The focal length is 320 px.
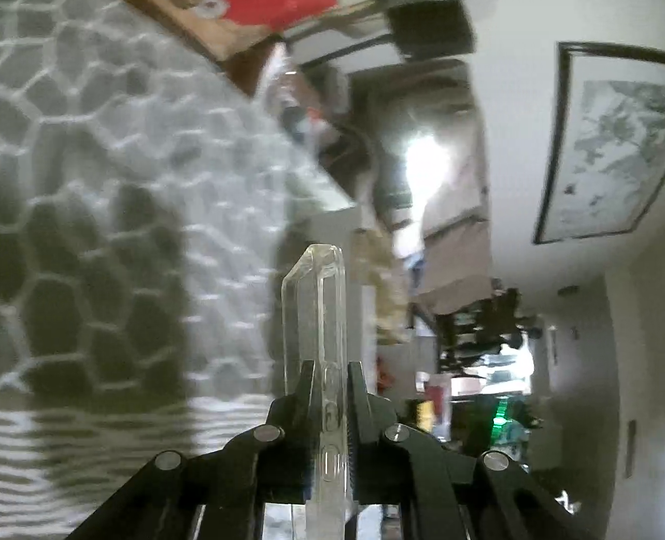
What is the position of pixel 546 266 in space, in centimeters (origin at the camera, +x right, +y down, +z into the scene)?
(192.2, -6.2, 243.1)

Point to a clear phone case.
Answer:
[315,309]

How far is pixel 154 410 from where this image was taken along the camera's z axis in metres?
0.129

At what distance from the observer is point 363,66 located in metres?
0.938

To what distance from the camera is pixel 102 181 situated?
121 mm

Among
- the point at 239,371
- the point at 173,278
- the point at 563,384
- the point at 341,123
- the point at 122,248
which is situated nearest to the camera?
the point at 122,248

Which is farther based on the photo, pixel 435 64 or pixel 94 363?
pixel 435 64

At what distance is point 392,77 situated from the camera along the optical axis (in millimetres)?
940

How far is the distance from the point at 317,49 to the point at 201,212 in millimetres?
969

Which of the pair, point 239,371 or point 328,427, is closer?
point 328,427

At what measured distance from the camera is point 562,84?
858 millimetres

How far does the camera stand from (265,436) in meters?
0.077

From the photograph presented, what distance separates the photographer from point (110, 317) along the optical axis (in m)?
0.119

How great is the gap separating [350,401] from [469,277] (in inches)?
78.01

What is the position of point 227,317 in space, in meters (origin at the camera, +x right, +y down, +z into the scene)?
(-0.065, 0.029, 0.190)

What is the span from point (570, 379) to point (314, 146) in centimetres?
397.4

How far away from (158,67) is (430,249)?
1.494 meters

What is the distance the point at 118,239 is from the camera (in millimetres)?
129
